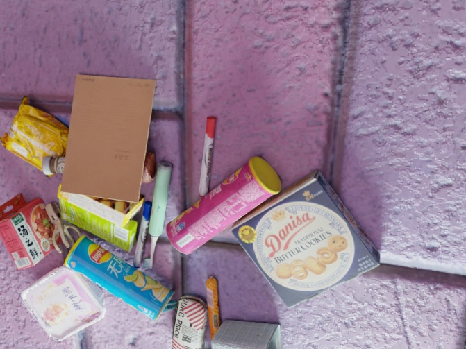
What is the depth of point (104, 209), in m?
1.155
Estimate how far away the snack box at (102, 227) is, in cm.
121.5
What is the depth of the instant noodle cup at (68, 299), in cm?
133.6
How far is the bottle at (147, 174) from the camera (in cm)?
114.6
